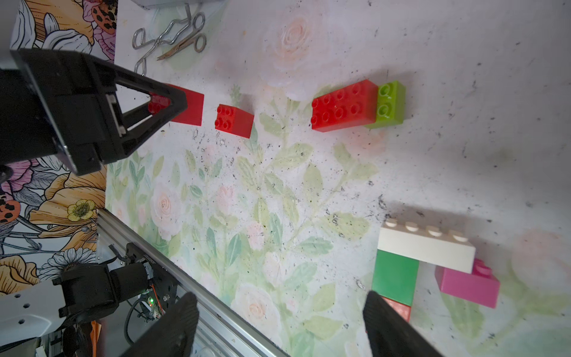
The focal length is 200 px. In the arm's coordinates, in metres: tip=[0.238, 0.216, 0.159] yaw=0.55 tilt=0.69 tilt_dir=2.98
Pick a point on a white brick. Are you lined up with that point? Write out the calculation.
White brick: at (433, 247)
Where the gripper would land if it went straight down: (352, 232)
Error right in the image ≈ 0.069 m
Error up in the image ≈ 0.005 m (measured in the arm's xy plane; from this camera angle, the point appears below the landing spot)
Image right, in the arm's axes = (cos(yaw), sin(yaw)) = (cos(0.55), sin(0.55)) = (0.853, 0.523)
Image up, in the arm's axes = (-sin(yaw), cos(yaw)) = (-0.523, 0.853)
Move = error right · image right + error up · image up = 0.069 · (0.853, 0.523) + 0.005 · (-0.523, 0.853) = (0.056, 0.040) m
Goal = tip + move = (0.238, 0.216) + (0.056, 0.040) = (0.294, 0.256) m
Length of the move = √(0.056² + 0.040²) = 0.069 m
Lined up (within 0.02 m)? 0.069 ≥ 0.02, so no
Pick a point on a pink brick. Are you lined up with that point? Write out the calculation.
Pink brick: at (476, 286)
Where the gripper would land if it went straight down: (352, 232)
Error right in the image ≈ 0.094 m
Error up in the image ≈ -0.018 m
Image right, in the arm's axes = (cos(yaw), sin(yaw)) = (cos(0.55), sin(0.55)) = (0.853, 0.523)
Image up, in the arm's axes = (-sin(yaw), cos(yaw)) = (-0.523, 0.853)
Move = error right · image right + error up · image up = 0.094 · (0.853, 0.523) + (-0.018) · (-0.523, 0.853) = (0.090, 0.034) m
Goal = tip + move = (0.238, 0.216) + (0.090, 0.034) = (0.328, 0.250) m
Length of the move = √(0.090² + 0.034²) = 0.096 m
Lined up (within 0.02 m)? 0.096 ≥ 0.02, so no
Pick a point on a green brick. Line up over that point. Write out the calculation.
Green brick: at (395, 268)
Where the gripper would land if it went straight down: (352, 232)
Error right in the image ≈ 0.043 m
Error up in the image ≈ -0.017 m
Image right, in the arm's axes = (cos(yaw), sin(yaw)) = (cos(0.55), sin(0.55)) = (0.853, 0.523)
Image up, in the arm's axes = (-sin(yaw), cos(yaw)) = (-0.523, 0.853)
Move = error right · image right + error up · image up = 0.043 · (0.853, 0.523) + (-0.017) · (-0.523, 0.853) = (0.046, 0.008) m
Goal = tip + move = (0.238, 0.216) + (0.046, 0.008) = (0.284, 0.224) m
Length of the move = √(0.046² + 0.008²) = 0.047 m
Lined up already (within 0.02 m)? 0.047 ≥ 0.02, so no
